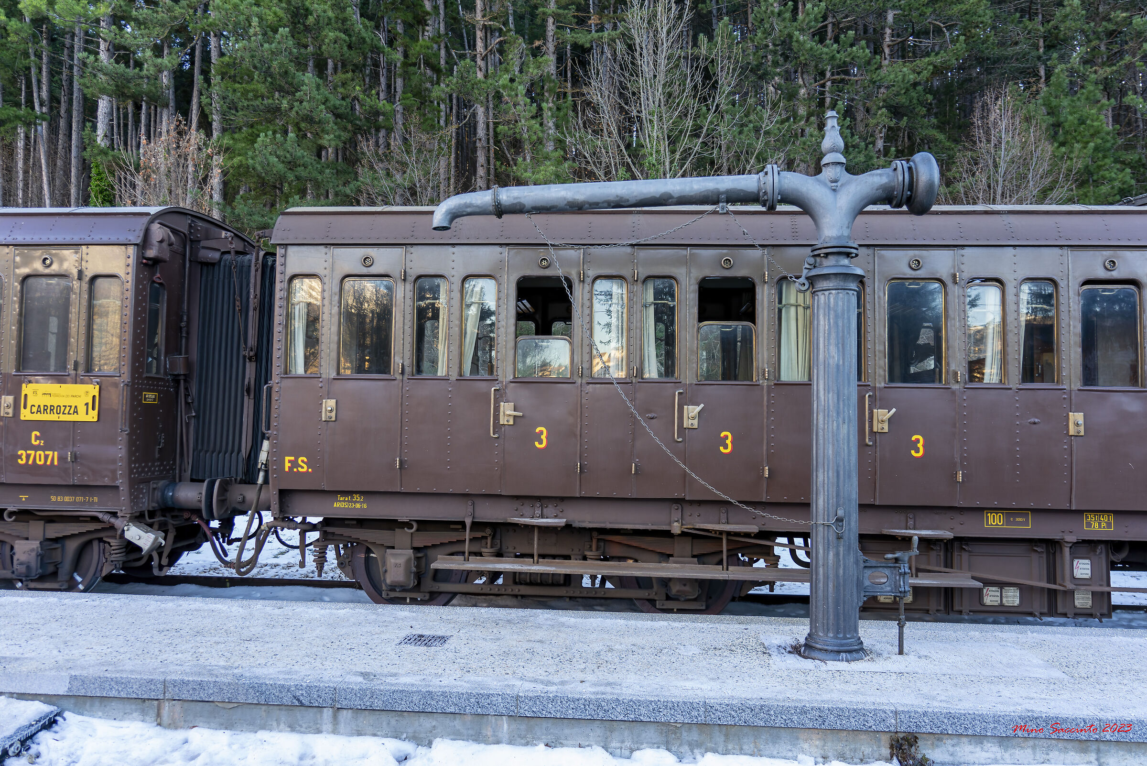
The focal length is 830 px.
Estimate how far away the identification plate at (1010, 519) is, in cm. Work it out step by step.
Edges: (984, 519), (1030, 519)
Real size ~ 36.8 cm
Size in pixels = 1030 - 984 = 46 px
Distance = focal length * real size / size in pixels = 830 * 36.8 / 46 = 664.0 cm
